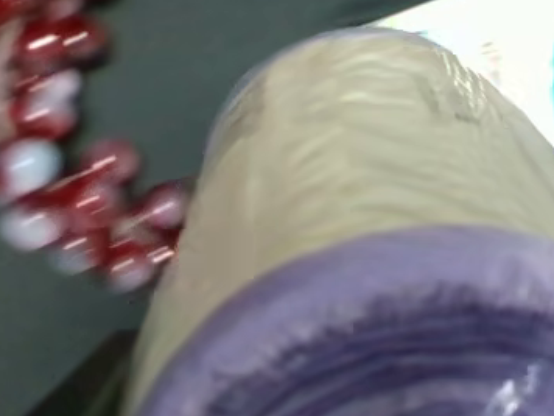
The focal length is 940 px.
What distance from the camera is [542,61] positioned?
36.7cm

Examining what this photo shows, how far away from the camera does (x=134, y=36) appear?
379 mm

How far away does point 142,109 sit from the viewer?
0.380m

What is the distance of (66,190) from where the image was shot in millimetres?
351

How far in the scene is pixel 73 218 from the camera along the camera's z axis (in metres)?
0.347

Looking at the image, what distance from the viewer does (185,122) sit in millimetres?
390

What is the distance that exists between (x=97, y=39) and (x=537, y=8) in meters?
0.171

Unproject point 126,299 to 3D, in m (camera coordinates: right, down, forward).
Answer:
(-0.058, 0.035, 0.379)

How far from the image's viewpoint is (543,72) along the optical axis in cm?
36.7

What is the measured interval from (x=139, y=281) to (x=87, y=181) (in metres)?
0.042

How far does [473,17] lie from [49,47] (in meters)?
0.162

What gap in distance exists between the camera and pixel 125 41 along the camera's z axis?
377 mm

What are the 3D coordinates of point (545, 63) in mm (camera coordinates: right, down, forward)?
(107, -57, 367)

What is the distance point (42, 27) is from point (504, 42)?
0.572 ft

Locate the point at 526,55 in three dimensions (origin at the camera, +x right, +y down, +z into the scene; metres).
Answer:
(0.099, -0.060, 0.366)

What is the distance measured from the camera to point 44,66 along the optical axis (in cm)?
34.3

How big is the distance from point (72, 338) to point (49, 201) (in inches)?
2.16
